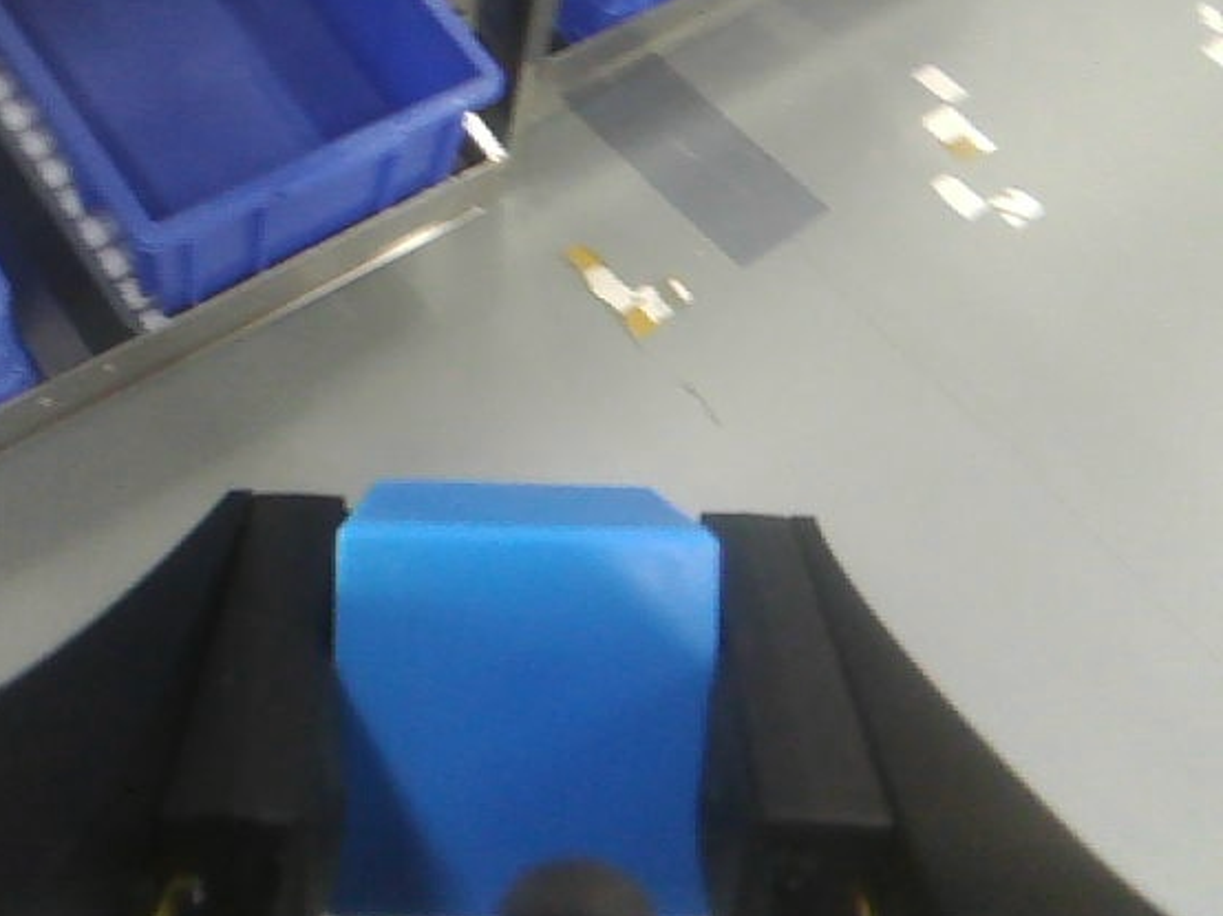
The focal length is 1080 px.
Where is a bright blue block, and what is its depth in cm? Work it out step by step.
Location: (528, 707)
Opposite edges: (525, 873), (529, 485)
Apparent span = sqrt((529 - 525)^2 + (873 - 485)^2) = 388 px
Physical span ≈ 4.2 cm
Distance from the camera = focal length * physical span / apparent span = 1080 * 4.2 / 388 = 11.7 cm
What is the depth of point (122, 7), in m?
1.193
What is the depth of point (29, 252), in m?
1.126
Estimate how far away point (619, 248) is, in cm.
134.9
